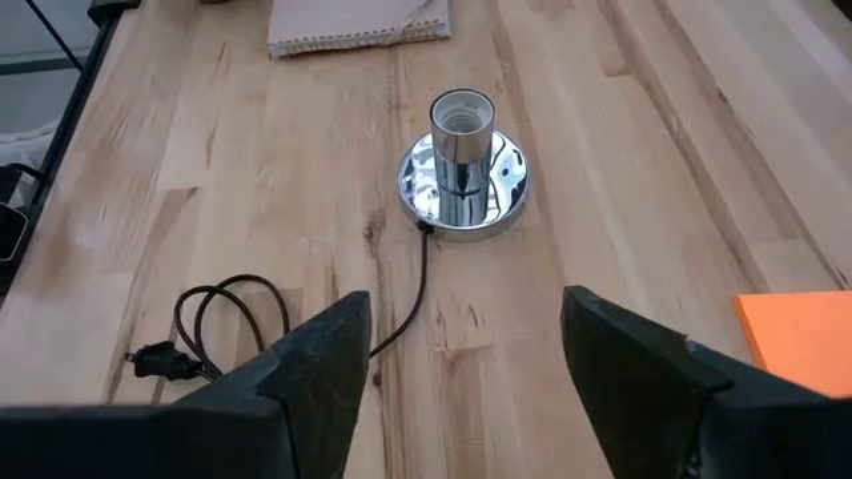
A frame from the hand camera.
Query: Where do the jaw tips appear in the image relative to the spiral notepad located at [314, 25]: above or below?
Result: below
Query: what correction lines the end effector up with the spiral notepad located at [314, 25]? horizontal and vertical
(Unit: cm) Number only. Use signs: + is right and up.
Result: -12.5, 10.7
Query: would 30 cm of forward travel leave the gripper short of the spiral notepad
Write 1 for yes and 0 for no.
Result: 1
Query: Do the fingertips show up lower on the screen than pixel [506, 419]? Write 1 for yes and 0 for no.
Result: 0
